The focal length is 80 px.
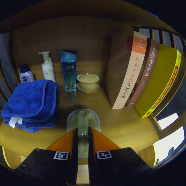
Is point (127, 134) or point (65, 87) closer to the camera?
point (127, 134)

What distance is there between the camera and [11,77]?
221 mm

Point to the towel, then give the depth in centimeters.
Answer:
[32,103], 17.0 centimeters

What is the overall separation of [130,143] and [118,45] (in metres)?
0.33

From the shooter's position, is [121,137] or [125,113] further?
[125,113]

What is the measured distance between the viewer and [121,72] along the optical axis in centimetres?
21.7

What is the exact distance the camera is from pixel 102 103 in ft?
0.99

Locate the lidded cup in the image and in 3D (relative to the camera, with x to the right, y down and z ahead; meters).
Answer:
(87, 82), at (-0.018, -0.042, 0.293)

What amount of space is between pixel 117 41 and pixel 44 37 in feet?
0.85

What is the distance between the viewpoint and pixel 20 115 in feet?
0.49

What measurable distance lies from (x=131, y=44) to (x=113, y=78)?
15.2 centimetres

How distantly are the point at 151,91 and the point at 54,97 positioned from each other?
28.3 centimetres

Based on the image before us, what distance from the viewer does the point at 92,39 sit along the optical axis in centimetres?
26.1

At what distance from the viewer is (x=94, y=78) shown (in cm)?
31.4

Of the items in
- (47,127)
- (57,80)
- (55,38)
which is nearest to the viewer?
(47,127)

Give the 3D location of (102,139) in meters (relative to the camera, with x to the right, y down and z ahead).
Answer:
(0.015, 0.069, 0.093)

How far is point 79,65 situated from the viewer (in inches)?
12.93

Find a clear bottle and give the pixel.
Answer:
(82, 124)

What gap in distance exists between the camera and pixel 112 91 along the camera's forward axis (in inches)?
11.44

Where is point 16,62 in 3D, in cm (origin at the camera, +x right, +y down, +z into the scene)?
(-33.1, -16.7, 23.0)

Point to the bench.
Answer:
[120, 126]
